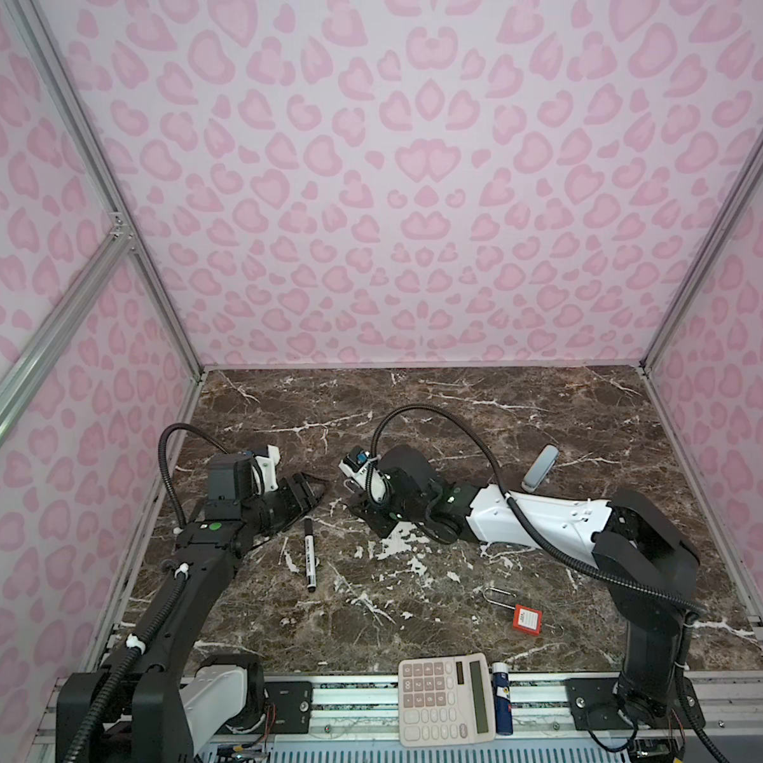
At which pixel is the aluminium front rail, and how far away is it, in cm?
(351, 709), 76.1 cm
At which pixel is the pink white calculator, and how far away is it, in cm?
(441, 702), 73.7 cm
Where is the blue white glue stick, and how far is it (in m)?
(503, 708), 0.724 m
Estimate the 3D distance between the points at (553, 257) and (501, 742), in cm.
91.1
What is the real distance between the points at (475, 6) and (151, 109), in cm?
56.1
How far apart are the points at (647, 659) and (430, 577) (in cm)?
38.8
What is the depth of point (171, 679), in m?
0.411
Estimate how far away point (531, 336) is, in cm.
120.8
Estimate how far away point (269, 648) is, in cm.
80.9
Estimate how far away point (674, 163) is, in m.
0.891
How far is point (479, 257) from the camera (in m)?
1.042
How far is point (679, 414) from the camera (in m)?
1.162
